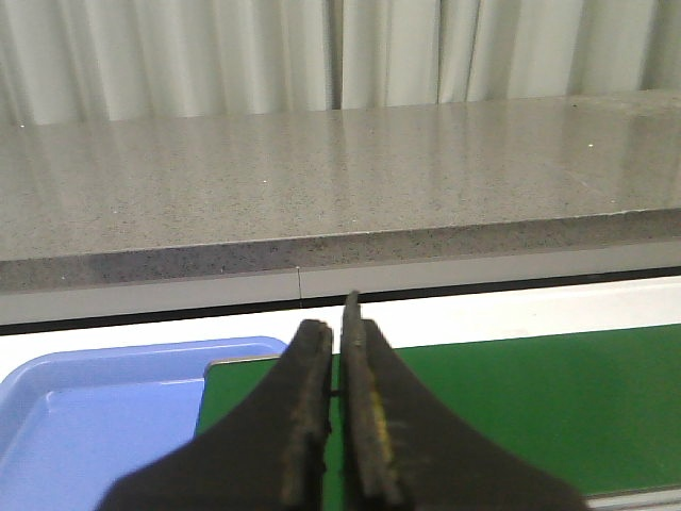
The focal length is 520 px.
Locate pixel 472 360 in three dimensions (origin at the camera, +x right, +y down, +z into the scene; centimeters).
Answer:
(10.5, 10.2, 41.8)

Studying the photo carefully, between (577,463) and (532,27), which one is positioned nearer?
(577,463)

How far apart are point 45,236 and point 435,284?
45.8 centimetres

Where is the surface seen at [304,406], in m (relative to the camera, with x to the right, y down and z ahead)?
(-0.006, 0.026, 0.079)

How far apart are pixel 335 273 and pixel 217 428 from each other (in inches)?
20.90

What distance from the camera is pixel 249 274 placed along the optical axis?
595 mm

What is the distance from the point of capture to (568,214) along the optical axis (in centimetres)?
59.8

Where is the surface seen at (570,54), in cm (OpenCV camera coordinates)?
(48.4, -37.3, 110.9)

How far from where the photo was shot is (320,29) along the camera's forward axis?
41.49 inches

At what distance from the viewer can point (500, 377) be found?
40.0 centimetres

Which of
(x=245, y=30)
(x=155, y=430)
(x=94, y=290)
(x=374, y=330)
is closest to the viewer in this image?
(x=374, y=330)

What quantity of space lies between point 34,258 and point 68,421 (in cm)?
18.8

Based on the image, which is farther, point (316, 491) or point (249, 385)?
point (249, 385)

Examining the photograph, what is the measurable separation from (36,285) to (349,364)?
1.921ft

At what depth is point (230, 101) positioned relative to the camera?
1.143 meters

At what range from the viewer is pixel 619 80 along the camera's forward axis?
1159mm

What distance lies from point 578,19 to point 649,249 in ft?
2.123

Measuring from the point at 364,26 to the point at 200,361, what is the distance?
80.2 cm

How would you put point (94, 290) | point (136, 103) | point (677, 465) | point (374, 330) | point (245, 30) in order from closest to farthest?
point (374, 330) < point (677, 465) < point (94, 290) < point (245, 30) < point (136, 103)

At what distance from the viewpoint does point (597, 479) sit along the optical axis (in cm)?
31.7

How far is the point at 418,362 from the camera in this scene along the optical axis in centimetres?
42.1

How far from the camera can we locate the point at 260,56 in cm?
108.1
